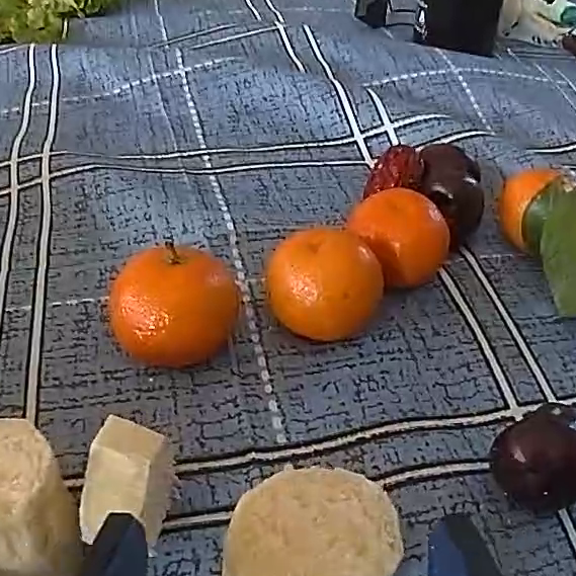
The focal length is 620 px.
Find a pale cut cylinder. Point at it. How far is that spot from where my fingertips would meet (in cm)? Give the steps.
Where the fingertips would meet: pixel (287, 526), depth ≈ 13.1 cm
Pale cut cylinder: pixel (313, 561), depth ≈ 11.3 cm
Ahead = object depth - fingertip depth = 11.3 - 13.1 = -1.8 cm
Right of the fingertips ≈ 0.5 cm
Down from the fingertips ≈ 0.2 cm
Straight-line distance = √(ahead² + right² + down²) = √((-1.8)² + 0.5² + 0.2²) = 1.9 cm
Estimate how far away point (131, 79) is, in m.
0.293
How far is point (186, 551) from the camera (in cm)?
14.4
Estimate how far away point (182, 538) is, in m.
0.146
